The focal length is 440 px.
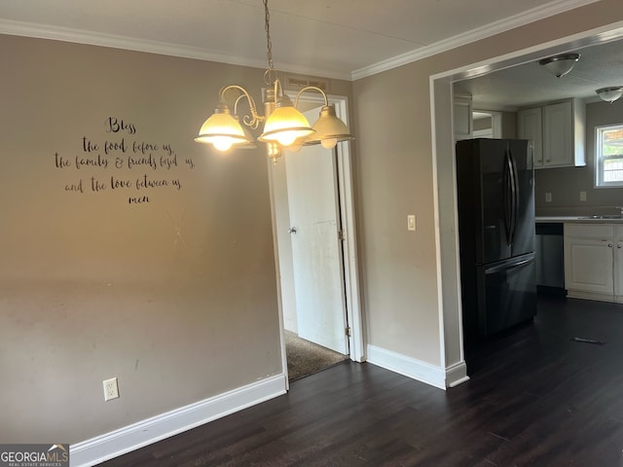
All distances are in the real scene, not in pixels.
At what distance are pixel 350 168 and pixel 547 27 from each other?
5.12 ft

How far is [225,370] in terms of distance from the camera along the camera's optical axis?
283cm

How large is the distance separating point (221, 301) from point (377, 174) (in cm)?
148

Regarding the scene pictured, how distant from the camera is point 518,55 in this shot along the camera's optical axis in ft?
7.94

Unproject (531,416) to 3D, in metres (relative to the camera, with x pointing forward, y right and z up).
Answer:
(2.56, 1.30, -1.08)

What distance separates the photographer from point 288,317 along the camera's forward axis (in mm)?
4504

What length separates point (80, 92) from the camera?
229 centimetres

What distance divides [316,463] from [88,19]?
8.19 feet

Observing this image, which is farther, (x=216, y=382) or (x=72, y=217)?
(x=216, y=382)

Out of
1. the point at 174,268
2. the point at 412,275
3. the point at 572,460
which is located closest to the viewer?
the point at 572,460

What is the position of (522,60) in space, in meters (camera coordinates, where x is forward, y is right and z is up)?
(2.49, 1.21, 0.99)

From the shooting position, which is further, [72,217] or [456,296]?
[456,296]

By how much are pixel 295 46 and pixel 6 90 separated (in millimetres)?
1538

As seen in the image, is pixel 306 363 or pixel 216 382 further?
pixel 306 363

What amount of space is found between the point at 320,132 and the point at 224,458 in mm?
1853

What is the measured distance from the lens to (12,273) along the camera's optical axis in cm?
214

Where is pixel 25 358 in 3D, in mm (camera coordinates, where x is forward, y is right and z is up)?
(2186, -1434, -628)

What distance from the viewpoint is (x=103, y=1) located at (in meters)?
1.90

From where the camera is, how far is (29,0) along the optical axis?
186 centimetres

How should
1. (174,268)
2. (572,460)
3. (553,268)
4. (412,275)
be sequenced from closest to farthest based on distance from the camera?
(572,460) < (174,268) < (412,275) < (553,268)

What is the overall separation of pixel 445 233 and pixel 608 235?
9.07 ft

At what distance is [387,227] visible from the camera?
3.29 metres

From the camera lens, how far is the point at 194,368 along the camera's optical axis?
271 centimetres
